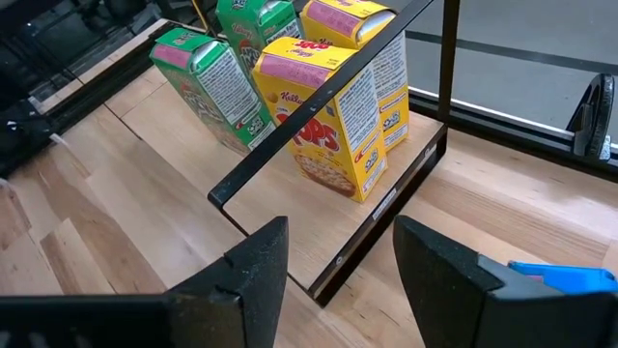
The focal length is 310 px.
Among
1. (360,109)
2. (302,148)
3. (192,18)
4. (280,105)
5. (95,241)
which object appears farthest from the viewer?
(192,18)

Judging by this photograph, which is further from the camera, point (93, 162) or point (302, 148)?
point (93, 162)

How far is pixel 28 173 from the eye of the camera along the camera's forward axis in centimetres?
52.8

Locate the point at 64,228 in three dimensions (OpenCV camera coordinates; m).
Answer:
(-0.342, 0.074, 0.423)

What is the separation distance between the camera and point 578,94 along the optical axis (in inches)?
54.36

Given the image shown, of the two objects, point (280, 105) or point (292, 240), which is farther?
point (292, 240)

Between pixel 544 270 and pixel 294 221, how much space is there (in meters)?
0.187

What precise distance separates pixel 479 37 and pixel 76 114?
1965 mm

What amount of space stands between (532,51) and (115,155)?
1.919 meters

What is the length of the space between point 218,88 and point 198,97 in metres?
0.033

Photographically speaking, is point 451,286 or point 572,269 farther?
point 572,269

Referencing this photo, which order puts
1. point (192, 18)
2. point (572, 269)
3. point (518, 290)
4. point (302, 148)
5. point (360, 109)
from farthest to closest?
point (192, 18)
point (302, 148)
point (360, 109)
point (572, 269)
point (518, 290)

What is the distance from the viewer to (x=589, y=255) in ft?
0.799

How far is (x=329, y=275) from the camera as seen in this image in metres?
0.251

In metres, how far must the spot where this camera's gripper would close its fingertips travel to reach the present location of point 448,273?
0.044

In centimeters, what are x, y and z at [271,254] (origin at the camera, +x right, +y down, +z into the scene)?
(-1.1, 2.0, 7.8)

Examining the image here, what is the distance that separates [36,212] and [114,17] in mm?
3724

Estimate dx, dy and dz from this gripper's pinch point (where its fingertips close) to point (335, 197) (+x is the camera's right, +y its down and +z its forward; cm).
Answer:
(0.8, 0.2, 17.3)

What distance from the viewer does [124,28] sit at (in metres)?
3.232

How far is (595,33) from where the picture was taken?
1569 millimetres

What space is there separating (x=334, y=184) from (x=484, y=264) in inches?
8.09

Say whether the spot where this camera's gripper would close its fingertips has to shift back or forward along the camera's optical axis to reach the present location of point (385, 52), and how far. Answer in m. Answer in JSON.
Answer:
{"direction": "forward", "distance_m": 0.103}

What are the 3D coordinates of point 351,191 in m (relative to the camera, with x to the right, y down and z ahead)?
(0.031, 0.015, 0.266)

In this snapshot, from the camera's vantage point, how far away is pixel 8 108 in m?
0.595

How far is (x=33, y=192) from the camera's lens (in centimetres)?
49.2

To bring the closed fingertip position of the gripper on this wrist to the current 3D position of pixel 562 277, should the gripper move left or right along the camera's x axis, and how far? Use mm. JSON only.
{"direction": "right", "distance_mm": 94}

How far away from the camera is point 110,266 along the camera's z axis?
14.38 inches
